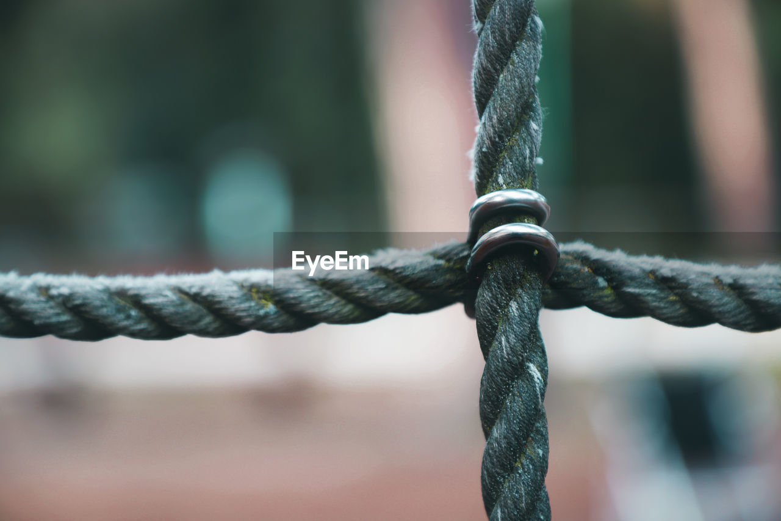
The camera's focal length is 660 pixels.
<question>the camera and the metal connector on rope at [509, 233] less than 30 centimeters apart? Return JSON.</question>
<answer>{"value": true}</answer>
